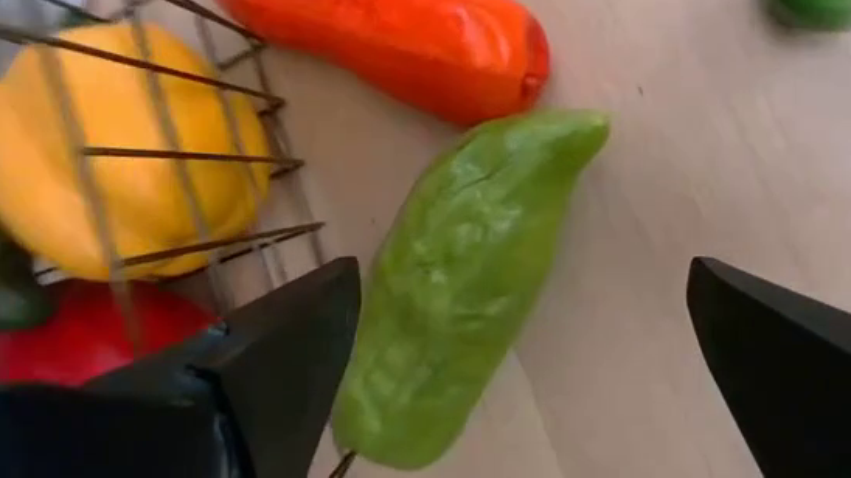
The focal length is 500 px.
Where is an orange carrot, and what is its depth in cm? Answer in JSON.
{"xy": [387, 34], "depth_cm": 15.1}
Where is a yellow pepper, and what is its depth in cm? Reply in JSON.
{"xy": [121, 118], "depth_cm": 14.8}
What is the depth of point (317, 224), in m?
0.200
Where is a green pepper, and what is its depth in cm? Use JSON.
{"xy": [468, 277], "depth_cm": 13.3}
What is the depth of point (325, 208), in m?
0.201
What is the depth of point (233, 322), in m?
0.072
